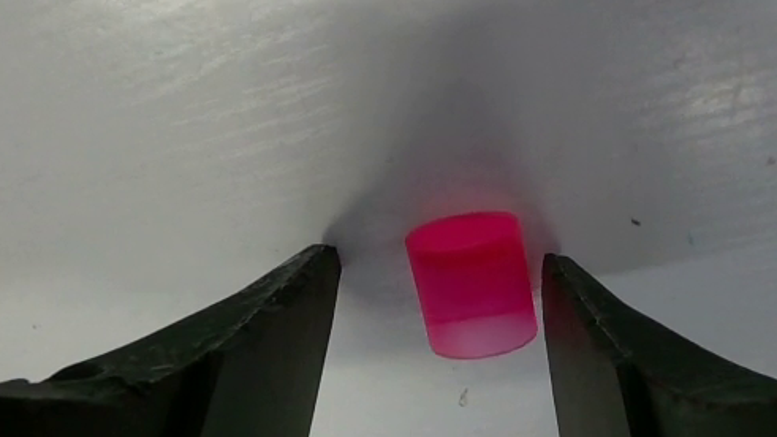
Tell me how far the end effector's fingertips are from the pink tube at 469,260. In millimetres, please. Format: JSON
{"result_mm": 14}
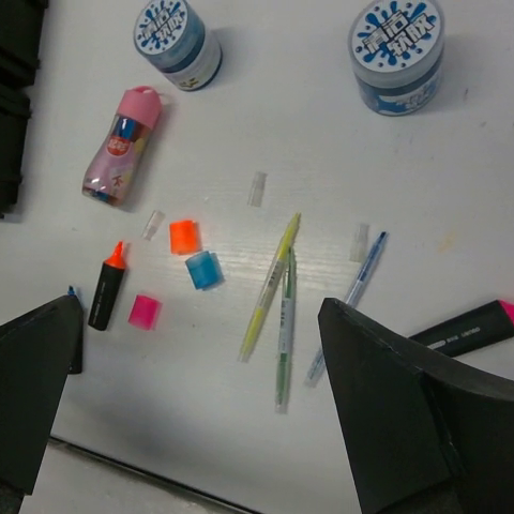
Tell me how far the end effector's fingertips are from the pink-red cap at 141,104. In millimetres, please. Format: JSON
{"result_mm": 341}
